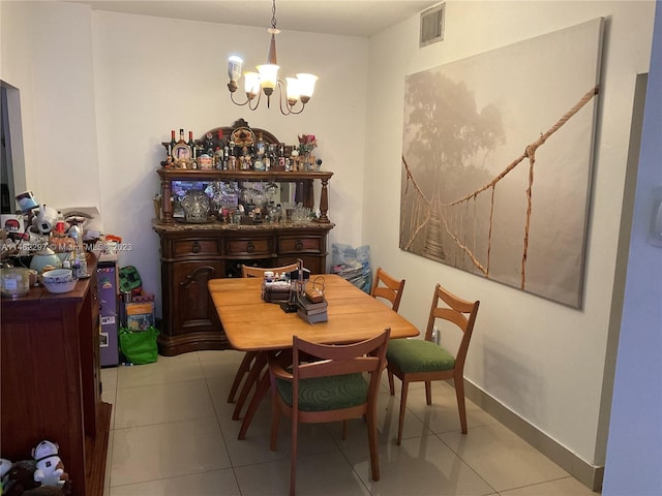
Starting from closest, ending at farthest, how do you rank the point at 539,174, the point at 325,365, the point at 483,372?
the point at 325,365, the point at 539,174, the point at 483,372

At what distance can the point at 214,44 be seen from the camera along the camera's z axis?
4.40m

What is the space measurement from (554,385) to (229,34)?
3633 mm

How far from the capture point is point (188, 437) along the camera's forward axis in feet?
9.69

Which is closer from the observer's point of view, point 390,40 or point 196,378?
point 196,378

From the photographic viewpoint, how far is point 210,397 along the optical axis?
346cm

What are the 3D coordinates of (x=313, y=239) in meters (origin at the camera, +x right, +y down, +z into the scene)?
(-0.14, -0.07, 4.46)

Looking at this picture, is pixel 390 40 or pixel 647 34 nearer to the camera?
pixel 647 34

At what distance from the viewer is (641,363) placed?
1.18 m

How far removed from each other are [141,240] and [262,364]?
206 centimetres

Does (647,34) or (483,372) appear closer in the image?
(647,34)

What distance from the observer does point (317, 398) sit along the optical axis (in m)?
2.46

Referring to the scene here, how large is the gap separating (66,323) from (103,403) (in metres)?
1.43

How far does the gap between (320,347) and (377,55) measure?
327 centimetres

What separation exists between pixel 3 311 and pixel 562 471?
2.68m

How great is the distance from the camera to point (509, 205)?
3.04 m

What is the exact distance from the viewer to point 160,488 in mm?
2496

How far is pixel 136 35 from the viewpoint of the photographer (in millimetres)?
4203

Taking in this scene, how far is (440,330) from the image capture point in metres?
3.88

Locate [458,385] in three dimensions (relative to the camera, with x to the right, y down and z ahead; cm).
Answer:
(73, 79, 299)

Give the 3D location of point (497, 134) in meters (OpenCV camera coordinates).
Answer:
(0.98, -0.67, 3.11)

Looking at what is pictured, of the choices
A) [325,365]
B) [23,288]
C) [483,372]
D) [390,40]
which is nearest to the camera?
[23,288]

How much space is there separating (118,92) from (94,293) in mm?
2134
